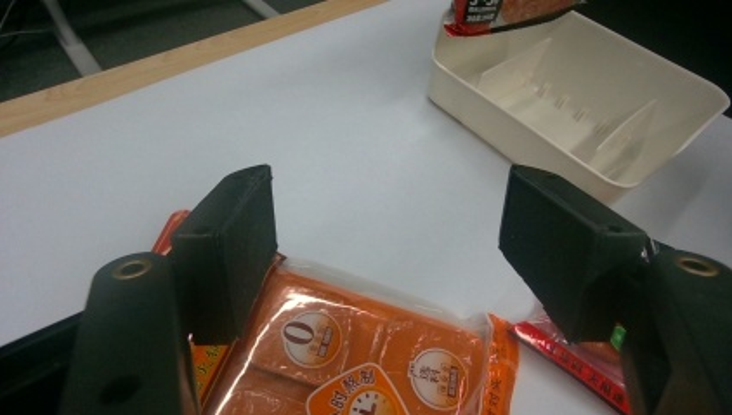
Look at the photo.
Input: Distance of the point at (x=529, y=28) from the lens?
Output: Around 419 millimeters.
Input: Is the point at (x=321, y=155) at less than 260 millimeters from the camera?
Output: No.
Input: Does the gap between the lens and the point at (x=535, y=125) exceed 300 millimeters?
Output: Yes.
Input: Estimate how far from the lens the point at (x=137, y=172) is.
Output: Around 312 millimeters.
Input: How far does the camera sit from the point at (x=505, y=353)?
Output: Around 252 millimeters.
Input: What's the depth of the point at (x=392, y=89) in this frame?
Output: Around 423 millimeters.
